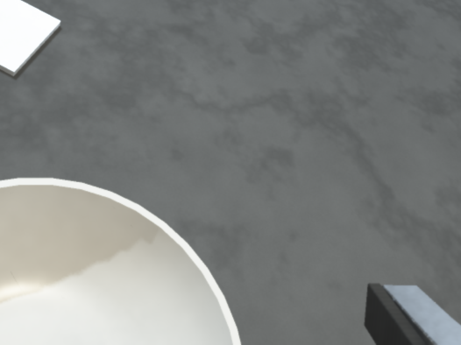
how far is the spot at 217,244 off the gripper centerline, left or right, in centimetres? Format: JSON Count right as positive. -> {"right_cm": 3.0}
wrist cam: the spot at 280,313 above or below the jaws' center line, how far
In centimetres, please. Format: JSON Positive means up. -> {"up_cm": -8.3}
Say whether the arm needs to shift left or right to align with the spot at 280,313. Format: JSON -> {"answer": "right"}
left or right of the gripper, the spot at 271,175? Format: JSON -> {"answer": "right"}
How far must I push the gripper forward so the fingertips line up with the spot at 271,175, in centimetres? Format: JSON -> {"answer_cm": 19.9}
